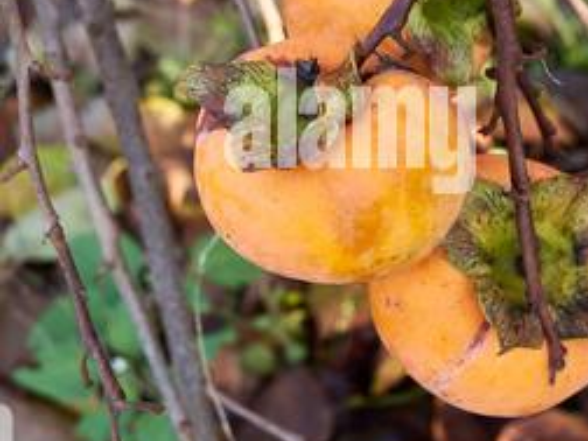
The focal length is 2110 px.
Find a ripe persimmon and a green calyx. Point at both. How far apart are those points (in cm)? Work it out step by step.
Ripe persimmon: pixel (334, 183), depth ≈ 51.8 cm
Green calyx: pixel (558, 260), depth ≈ 56.4 cm
Gap in the image plane ≈ 6.3 cm
Depth gap = 56.4 − 51.8 = 4.6 cm
Distance = √(gap in the image plane² + depth gap²) = √(6.3² + 4.6²) = 7.8 cm
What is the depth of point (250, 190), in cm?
52.0
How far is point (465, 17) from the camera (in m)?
0.557
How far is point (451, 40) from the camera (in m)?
0.554
